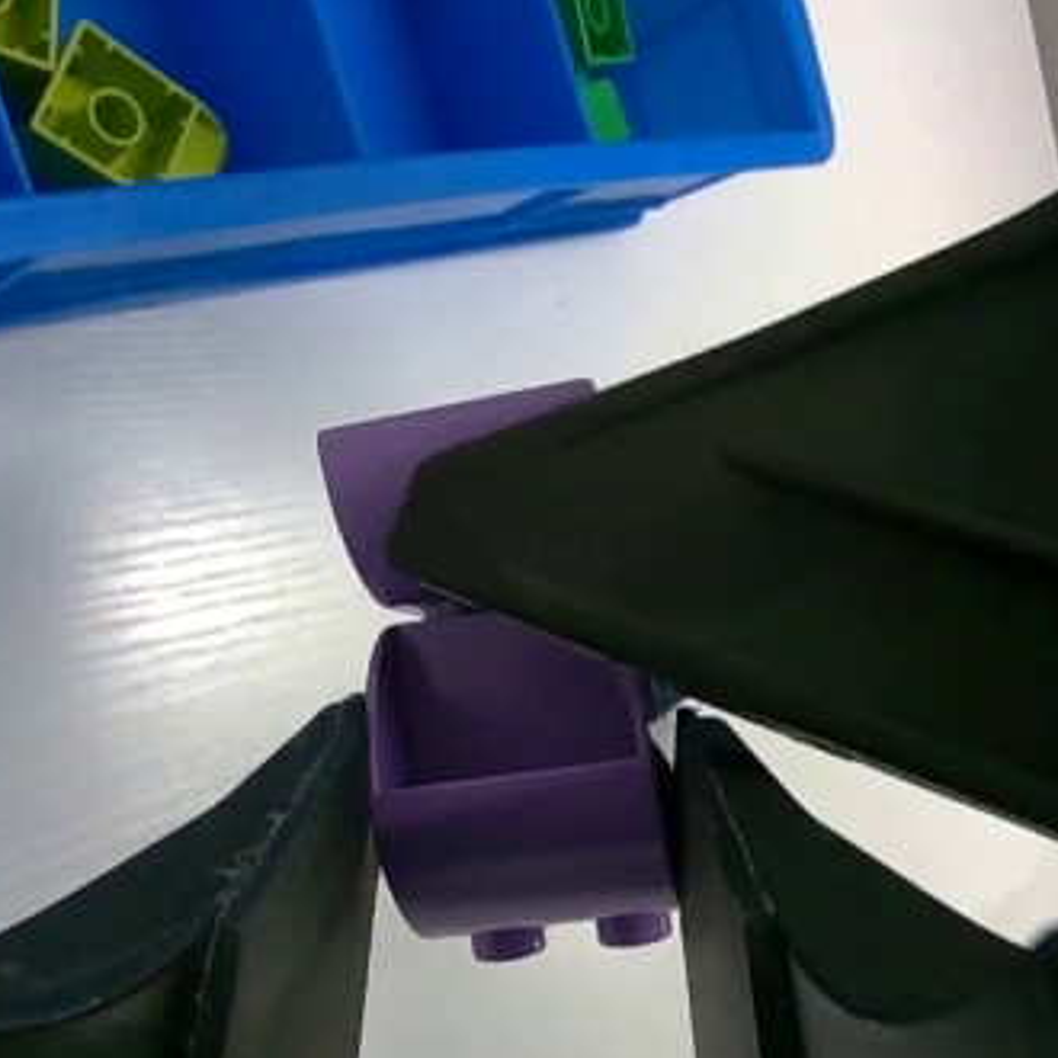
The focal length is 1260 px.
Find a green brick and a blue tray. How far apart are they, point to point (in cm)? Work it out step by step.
Green brick: pixel (113, 120), depth ≈ 29.5 cm
Blue tray: pixel (322, 68), depth ≈ 29.0 cm
Difference across the image ≈ 5.1 cm
Depth difference = 29.5 - 29.0 = 0.5 cm
Total distance = sqrt(difference across the image^2 + depth difference^2) = sqrt(5.1^2 + 0.5^2) = 5.1 cm
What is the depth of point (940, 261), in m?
0.123
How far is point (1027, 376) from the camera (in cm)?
12.4
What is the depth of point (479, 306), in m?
0.397
